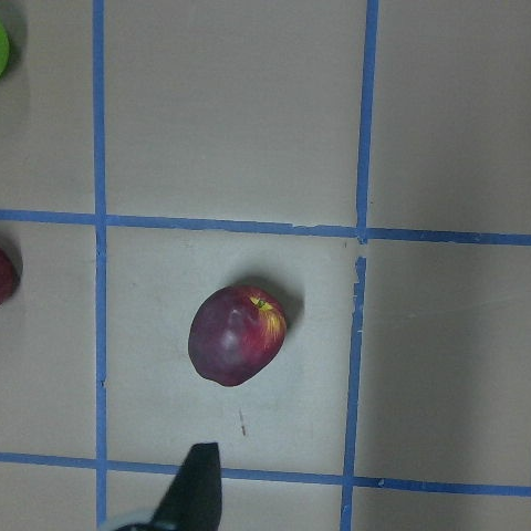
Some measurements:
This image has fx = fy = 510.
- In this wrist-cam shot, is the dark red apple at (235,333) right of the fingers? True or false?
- False.
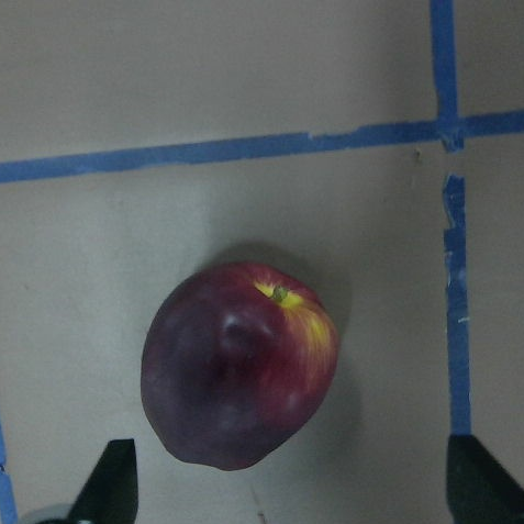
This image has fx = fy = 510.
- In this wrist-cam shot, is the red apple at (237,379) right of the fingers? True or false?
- False.
